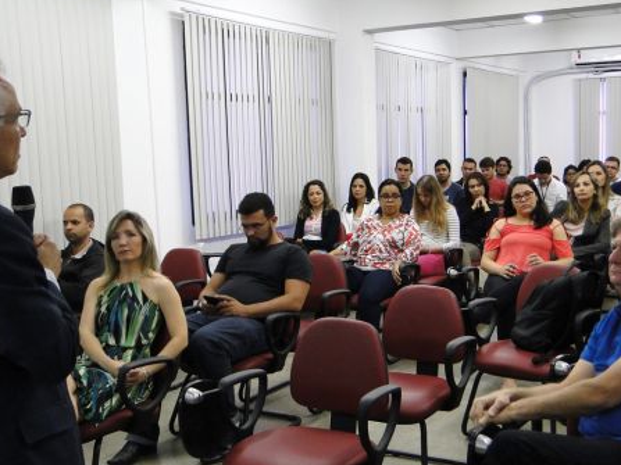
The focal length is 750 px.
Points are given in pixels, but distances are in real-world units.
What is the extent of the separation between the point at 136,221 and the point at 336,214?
3.29 meters

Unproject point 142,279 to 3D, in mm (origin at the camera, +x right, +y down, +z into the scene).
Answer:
(-752, 212, 3351)

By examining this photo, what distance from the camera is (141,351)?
326 centimetres

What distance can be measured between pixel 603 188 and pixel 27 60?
440cm

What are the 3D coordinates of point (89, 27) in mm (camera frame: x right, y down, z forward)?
(-1546, -1438, 5300)

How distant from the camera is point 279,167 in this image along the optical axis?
720cm

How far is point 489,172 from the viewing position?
9.41 meters

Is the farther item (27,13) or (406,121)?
(406,121)

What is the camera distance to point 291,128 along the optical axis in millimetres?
7357

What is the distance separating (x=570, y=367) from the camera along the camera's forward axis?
274cm

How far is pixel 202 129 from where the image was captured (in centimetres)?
634

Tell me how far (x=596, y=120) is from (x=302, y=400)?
40.3 ft

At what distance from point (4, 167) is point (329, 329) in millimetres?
1529

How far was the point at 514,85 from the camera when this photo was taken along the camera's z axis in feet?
42.8

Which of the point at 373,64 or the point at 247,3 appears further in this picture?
the point at 373,64

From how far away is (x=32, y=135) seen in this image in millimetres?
4909

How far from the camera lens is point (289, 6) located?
7.31 metres

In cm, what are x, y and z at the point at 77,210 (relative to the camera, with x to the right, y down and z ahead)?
(-143, -14, 461)

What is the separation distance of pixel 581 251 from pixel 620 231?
3.32 metres

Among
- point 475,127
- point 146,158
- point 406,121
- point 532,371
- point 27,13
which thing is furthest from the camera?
point 475,127

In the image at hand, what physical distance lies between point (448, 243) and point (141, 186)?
8.09 feet

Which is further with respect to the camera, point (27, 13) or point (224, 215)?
point (224, 215)

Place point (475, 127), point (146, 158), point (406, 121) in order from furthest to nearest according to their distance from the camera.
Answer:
point (475, 127) → point (406, 121) → point (146, 158)
